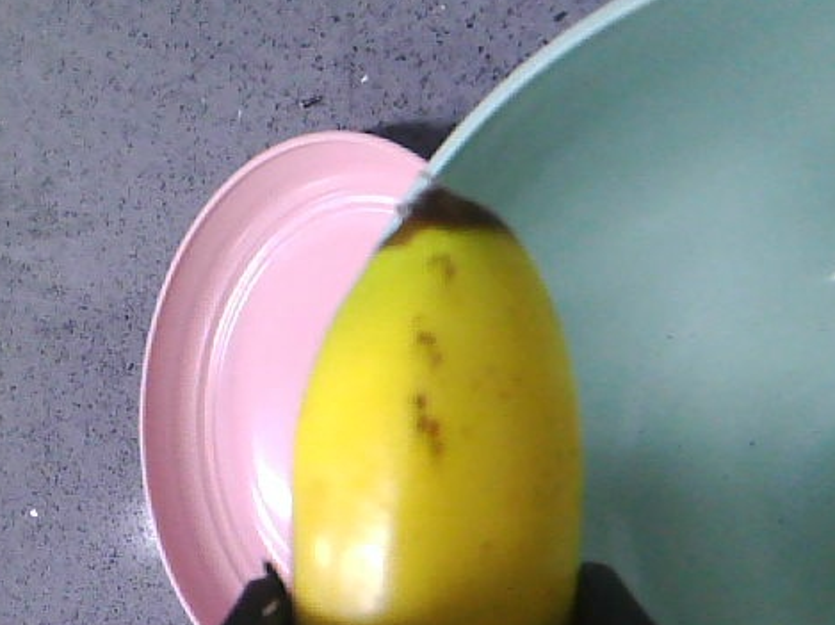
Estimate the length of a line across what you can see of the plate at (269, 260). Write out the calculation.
True span ≈ 18.9 cm
Edges: (174, 585), (324, 132)
Apparent span = √((324 − 174)² + (585 − 132)²) = 477 px
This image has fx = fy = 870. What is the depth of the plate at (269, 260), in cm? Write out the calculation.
Distance from the camera = focal length × true span / apparent span = 870 × 18.9 / 477 = 34.5 cm
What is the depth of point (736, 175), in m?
0.18
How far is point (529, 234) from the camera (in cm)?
19.5
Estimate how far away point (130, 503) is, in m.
0.43
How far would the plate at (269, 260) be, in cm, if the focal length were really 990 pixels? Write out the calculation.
Distance from the camera = focal length × true span / apparent span = 990 × 18.9 / 477 = 39.2 cm
